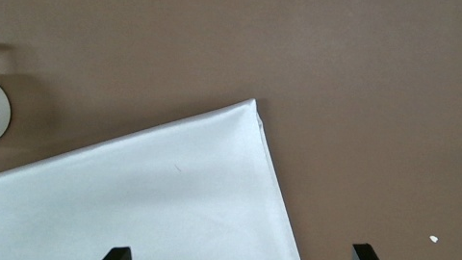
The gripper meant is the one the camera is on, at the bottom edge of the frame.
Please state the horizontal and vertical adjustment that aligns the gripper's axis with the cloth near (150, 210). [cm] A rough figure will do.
13 left / 9 down
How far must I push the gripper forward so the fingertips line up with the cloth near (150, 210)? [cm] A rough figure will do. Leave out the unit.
29
